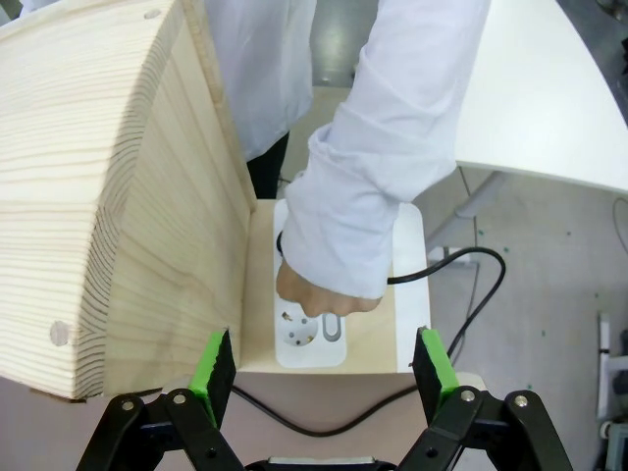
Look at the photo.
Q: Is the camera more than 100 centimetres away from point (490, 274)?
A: yes
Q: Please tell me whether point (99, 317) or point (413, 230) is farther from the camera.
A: point (413, 230)
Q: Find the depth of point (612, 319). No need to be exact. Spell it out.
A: one hundred thirty centimetres
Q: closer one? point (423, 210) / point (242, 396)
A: point (242, 396)
